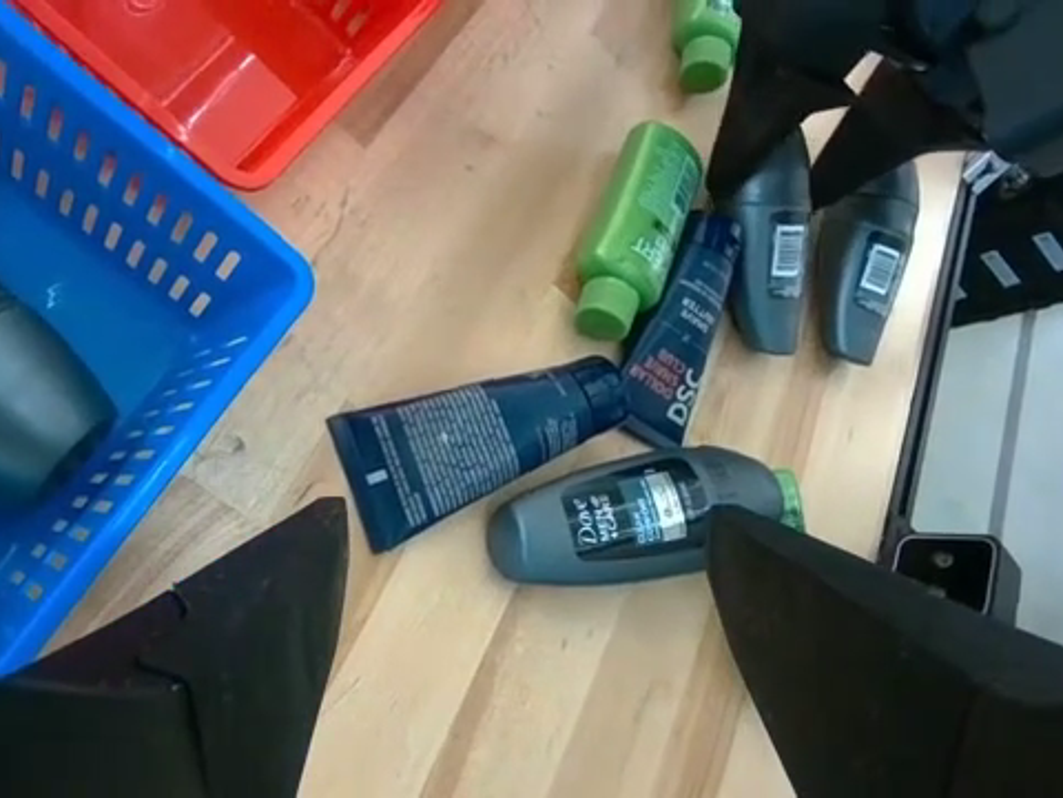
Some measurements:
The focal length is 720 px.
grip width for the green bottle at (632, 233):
0.035 m
